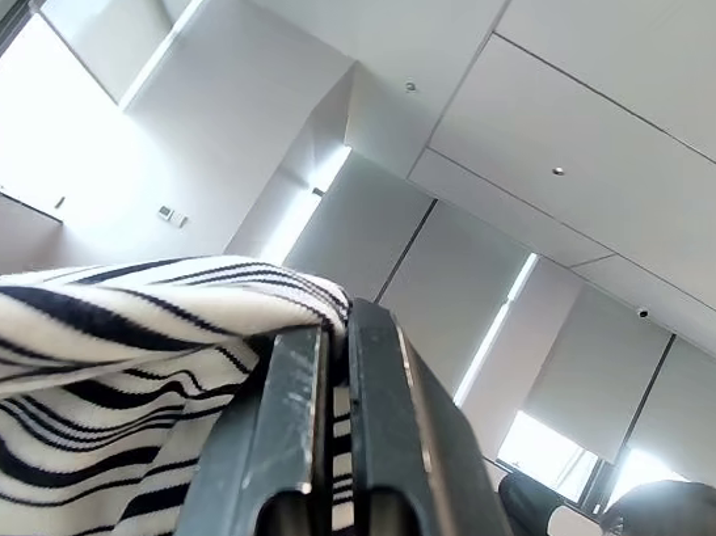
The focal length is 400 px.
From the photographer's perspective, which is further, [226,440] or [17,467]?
[17,467]

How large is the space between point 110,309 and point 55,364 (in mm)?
15

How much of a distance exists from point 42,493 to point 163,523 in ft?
0.091

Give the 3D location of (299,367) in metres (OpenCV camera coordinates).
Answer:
(-0.010, 0.017, 0.065)

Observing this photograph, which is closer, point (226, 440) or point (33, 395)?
point (226, 440)

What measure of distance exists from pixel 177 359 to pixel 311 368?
0.037m

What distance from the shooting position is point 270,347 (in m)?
0.069

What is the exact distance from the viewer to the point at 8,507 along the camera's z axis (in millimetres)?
85

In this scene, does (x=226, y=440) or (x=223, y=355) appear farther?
(x=223, y=355)

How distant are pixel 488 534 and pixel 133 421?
0.259 ft

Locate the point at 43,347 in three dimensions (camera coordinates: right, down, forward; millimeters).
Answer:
(-55, 14, 67)

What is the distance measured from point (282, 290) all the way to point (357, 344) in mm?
20

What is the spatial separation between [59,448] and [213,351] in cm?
4.2

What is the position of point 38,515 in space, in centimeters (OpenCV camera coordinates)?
(-7.4, 5.7, 8.6)

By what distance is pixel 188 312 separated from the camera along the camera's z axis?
6.9cm

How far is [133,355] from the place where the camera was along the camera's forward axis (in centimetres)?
6.9

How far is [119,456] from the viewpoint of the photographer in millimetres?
91

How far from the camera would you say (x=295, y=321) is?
7.6 cm

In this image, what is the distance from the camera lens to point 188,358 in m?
0.085

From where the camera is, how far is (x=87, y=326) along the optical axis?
2.62 inches

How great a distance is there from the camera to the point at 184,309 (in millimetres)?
69
